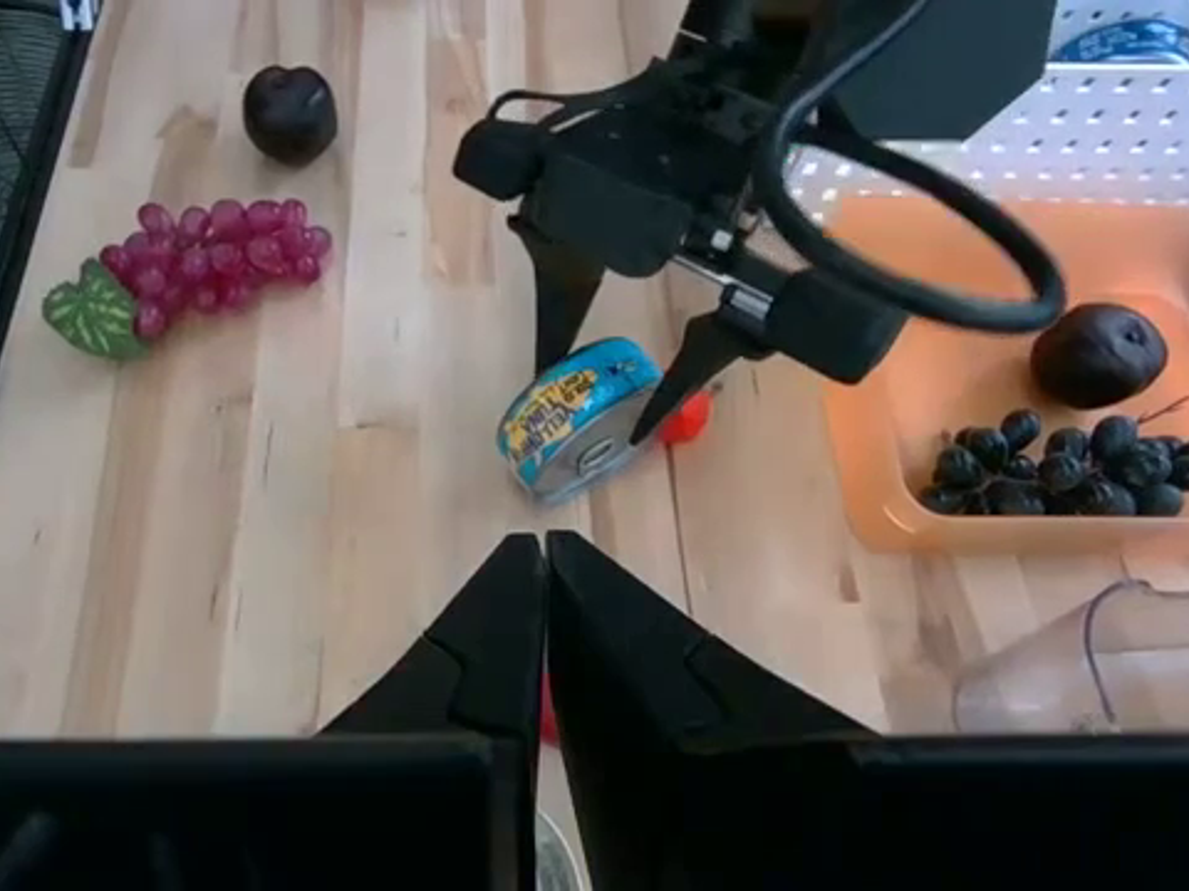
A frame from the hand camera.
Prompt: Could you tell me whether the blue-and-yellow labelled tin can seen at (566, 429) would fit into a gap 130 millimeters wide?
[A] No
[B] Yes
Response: B

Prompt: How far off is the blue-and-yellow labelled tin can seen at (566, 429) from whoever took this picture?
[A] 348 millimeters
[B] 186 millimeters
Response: A

